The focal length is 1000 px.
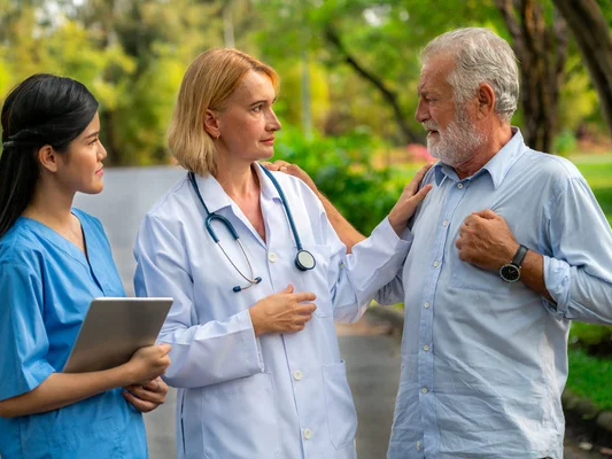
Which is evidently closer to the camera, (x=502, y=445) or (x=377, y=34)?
(x=502, y=445)

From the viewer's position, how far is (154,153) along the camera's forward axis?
58.9 m

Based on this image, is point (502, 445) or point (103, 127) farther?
point (103, 127)

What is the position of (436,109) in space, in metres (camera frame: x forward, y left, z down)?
(3.30, -0.43, -0.40)

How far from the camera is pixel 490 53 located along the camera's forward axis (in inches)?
127

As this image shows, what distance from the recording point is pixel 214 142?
336cm

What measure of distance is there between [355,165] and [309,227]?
12.7 metres

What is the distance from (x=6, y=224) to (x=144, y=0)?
64.4m

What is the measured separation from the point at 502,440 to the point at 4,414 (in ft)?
4.86

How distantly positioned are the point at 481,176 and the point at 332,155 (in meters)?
12.5

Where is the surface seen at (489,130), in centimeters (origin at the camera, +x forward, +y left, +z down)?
(328, -60, -33)

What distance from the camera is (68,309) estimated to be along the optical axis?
2844 mm

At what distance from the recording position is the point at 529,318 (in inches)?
124

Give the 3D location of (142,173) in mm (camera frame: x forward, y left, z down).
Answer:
(34392, 5623, -1921)

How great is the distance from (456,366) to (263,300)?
25.4 inches

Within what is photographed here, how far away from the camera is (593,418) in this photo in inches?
254

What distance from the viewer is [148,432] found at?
6.90m

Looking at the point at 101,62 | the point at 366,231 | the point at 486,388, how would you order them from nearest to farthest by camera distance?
the point at 486,388 → the point at 366,231 → the point at 101,62

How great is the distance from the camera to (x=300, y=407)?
10.5ft

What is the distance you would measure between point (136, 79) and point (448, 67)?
193 feet

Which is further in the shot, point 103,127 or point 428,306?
point 103,127

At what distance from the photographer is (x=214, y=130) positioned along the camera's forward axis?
3.32 metres

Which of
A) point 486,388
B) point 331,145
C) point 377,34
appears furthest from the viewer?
point 377,34
